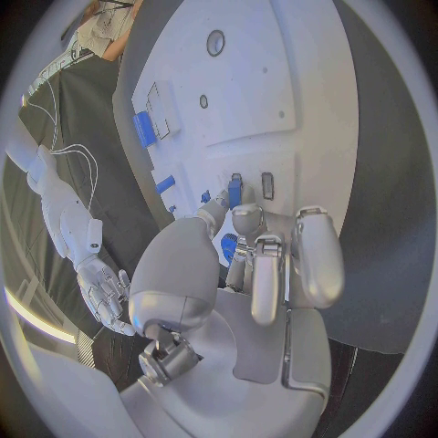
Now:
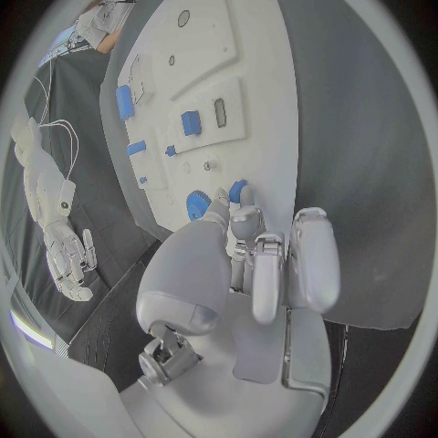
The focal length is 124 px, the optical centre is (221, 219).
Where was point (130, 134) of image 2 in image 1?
[154, 161]
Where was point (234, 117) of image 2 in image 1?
[283, 194]
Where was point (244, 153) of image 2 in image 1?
[287, 222]
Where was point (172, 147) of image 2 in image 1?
[207, 193]
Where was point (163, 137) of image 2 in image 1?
[196, 180]
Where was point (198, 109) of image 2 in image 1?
[241, 172]
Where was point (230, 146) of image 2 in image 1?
[274, 213]
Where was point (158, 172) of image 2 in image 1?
[191, 209]
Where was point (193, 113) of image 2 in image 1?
[237, 179]
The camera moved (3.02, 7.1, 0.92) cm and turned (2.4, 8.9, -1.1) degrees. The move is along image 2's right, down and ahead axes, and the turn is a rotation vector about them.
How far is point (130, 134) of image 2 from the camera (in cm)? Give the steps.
Same point in image 1: (154, 161)
Lens distortion: too large to triangulate
Estimated depth ≈ 25.7 cm
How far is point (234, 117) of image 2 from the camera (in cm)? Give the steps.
Same point in image 1: (283, 194)
Lens distortion: too large to triangulate
Estimated depth ≈ 11.1 cm
